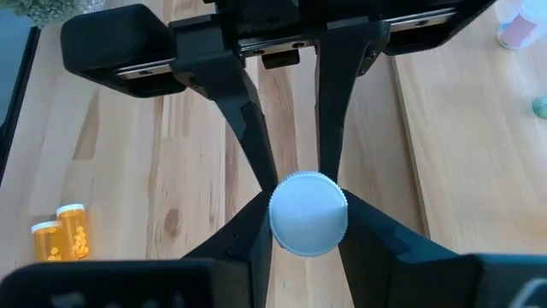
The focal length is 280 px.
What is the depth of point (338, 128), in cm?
12.9
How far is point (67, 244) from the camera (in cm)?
32.7
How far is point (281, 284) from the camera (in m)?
0.289
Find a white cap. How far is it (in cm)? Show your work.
Location: (308, 215)
Edge pixels: (308, 171), (308, 257)
Size in the image = 257 − 171 = 86 px
Physical size ≈ 2.7 cm
Depth = focal length × physical size / size in the image = 280 × 2.7 / 86 = 8.8 cm
